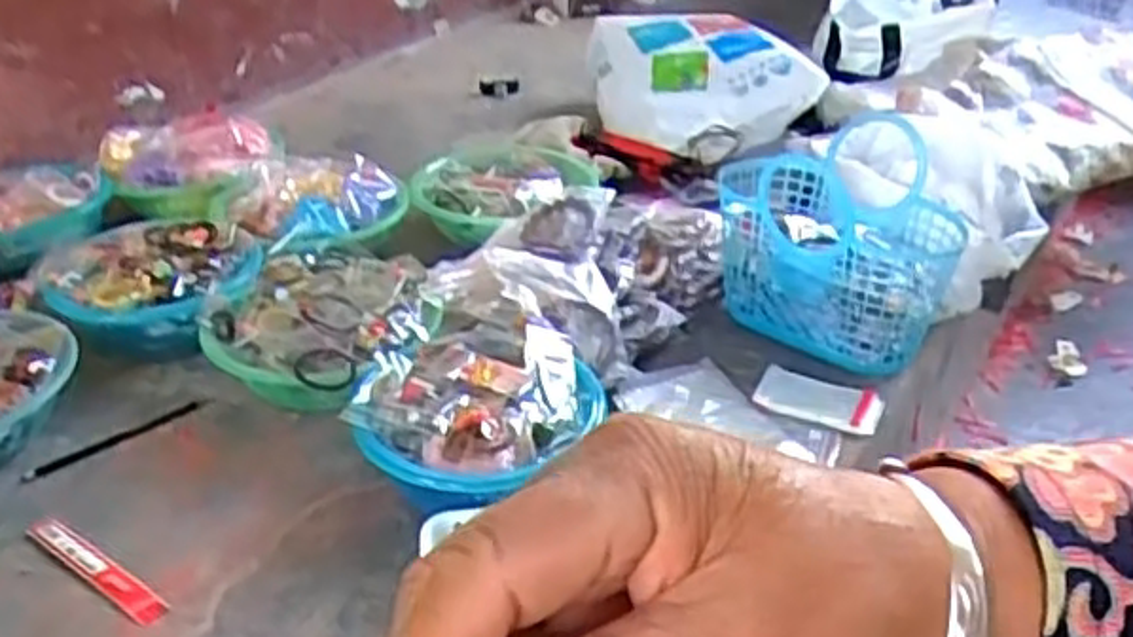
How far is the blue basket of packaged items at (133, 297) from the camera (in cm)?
122.2
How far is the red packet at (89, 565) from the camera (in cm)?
93.3
